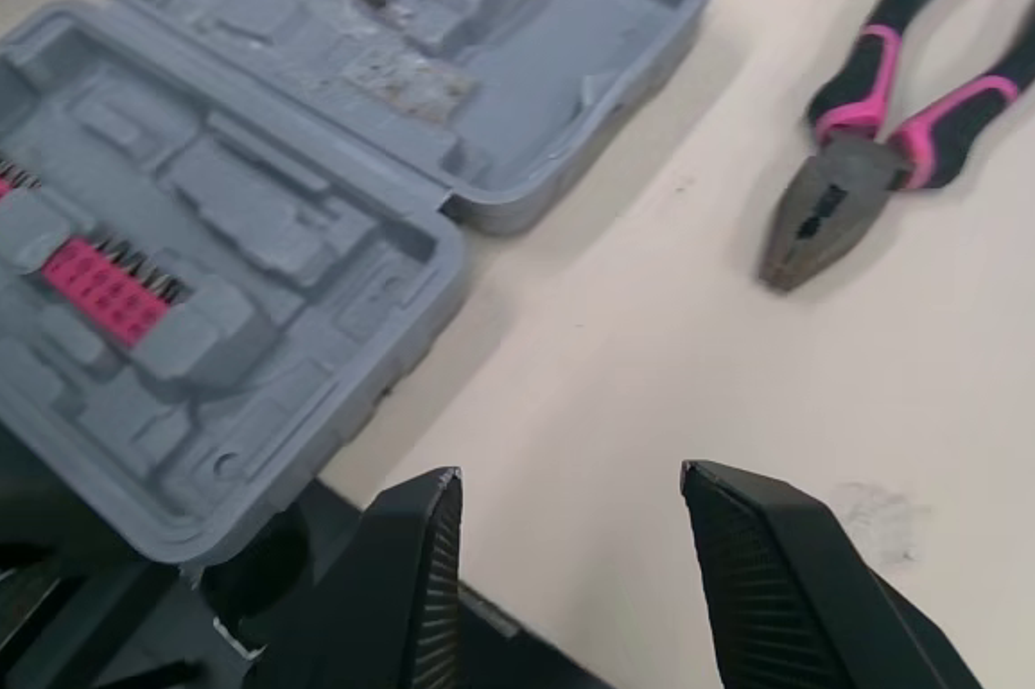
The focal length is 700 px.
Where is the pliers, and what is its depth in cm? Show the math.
Pixel: (833, 201)
Opposite edges: (840, 70), (962, 170)
Size in pixels = √((962 - 840)² + (170 - 70)²) = 158 px
Actual size ≈ 5.0 cm
Distance = focal length × actual size / size in pixels = 700 × 5.0 / 158 = 22.2 cm
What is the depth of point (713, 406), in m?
0.203
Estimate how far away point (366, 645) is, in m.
0.062
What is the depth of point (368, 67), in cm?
24.9
